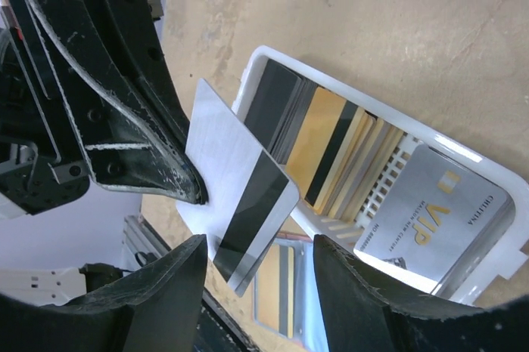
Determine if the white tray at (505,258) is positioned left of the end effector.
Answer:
no
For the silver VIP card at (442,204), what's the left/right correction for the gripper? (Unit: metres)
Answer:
right by 0.101 metres
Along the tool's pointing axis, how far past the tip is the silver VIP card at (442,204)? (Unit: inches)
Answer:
roughly 1.3 inches
